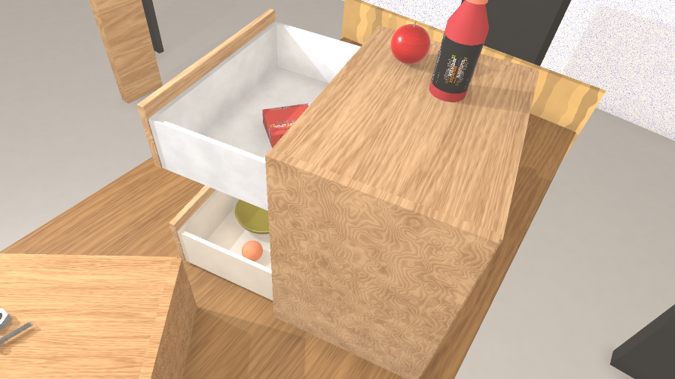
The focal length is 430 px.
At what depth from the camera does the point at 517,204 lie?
1.091m

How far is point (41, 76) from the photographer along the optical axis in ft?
7.795

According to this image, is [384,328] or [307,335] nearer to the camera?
[384,328]

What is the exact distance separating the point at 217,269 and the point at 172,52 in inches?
87.09

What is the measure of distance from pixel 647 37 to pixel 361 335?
2.448m

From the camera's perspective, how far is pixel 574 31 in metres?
2.466

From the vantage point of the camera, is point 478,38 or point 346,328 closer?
point 478,38

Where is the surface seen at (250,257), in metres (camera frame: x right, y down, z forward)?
(-0.175, 0.137, 0.866)

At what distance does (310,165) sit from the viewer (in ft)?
1.710

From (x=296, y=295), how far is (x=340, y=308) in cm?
8.4

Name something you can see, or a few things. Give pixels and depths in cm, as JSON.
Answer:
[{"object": "bolt", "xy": [15, 332], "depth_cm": 59.7}, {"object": "ball", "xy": [252, 250], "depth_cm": 86.4}]

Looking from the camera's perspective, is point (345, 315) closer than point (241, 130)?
Yes

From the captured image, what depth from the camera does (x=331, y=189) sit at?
51.7 centimetres

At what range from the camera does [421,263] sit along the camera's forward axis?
538mm

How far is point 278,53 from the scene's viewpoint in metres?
0.889

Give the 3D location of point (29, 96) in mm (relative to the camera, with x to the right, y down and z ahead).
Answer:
(-1609, -486, 2246)

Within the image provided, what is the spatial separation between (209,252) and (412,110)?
46.6 centimetres

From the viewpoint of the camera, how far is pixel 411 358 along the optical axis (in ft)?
2.332
